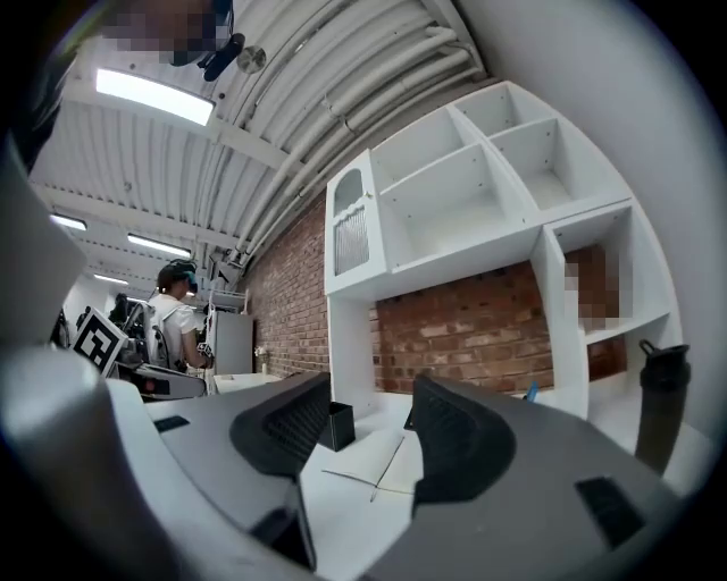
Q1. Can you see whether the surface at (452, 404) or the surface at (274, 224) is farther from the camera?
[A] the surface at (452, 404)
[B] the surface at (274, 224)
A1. [B]

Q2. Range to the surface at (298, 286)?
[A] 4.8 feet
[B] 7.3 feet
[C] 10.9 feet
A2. [A]

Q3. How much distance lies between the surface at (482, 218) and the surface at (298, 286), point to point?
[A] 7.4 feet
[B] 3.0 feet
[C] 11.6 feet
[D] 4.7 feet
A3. [D]

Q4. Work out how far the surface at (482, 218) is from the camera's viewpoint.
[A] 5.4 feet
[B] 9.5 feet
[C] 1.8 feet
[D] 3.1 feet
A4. [C]

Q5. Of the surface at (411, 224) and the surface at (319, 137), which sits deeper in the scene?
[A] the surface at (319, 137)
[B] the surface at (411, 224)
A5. [A]

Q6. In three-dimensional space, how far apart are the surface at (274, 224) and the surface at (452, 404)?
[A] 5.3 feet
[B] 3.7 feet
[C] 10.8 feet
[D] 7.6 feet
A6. [D]

